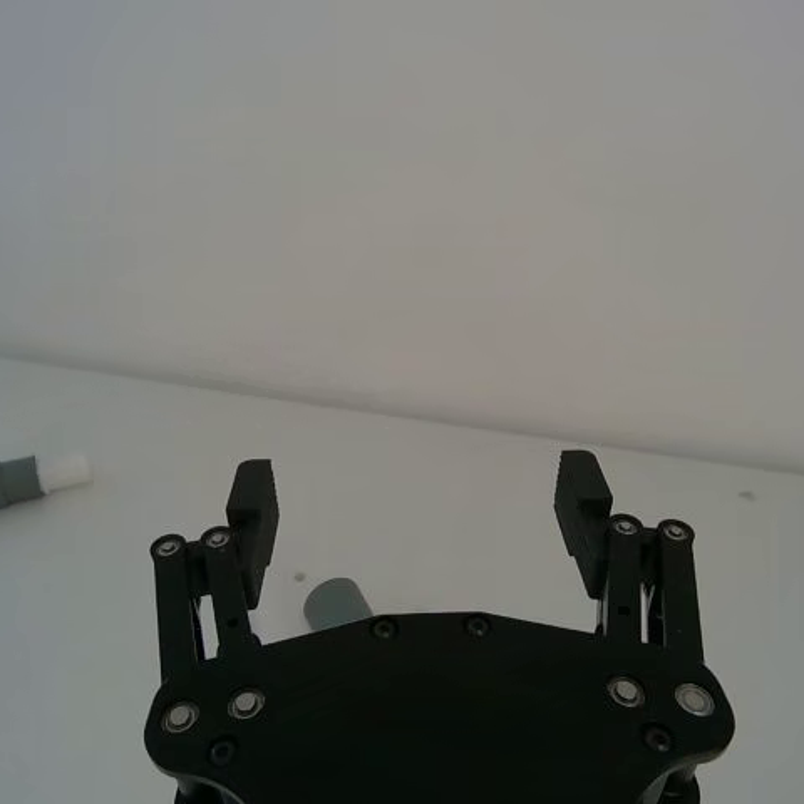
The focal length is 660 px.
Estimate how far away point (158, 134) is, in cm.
43.1
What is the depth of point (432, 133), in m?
0.388
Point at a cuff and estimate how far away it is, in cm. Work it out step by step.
Position in the image: (335, 600)
Opposite edges: (304, 611), (361, 594)
Span in pixels = √((361 − 304)² + (611 − 594)²) = 59 px
Actual span ≈ 3.0 cm
Depth = focal length × actual span / span in pixels = 660 × 3.0 / 59 = 33.6 cm
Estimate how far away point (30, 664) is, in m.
0.304
